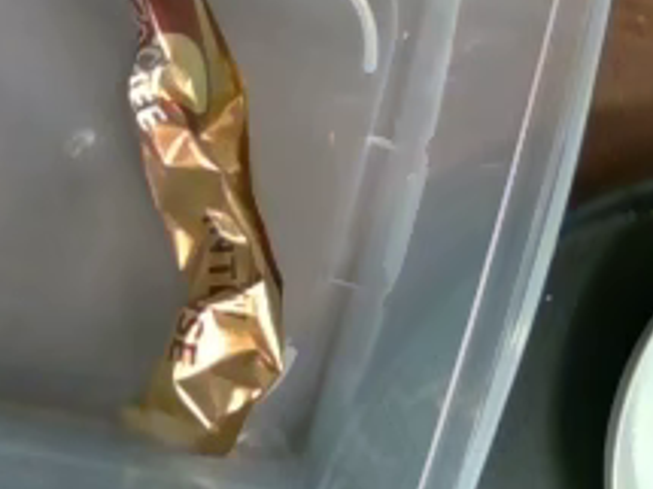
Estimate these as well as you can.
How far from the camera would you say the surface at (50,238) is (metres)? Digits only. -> 0.30
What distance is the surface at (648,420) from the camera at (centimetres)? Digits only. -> 35
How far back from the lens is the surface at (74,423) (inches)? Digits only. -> 12
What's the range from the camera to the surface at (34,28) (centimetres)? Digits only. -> 29
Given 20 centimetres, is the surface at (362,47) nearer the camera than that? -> No.
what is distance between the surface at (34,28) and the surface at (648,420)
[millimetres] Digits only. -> 244
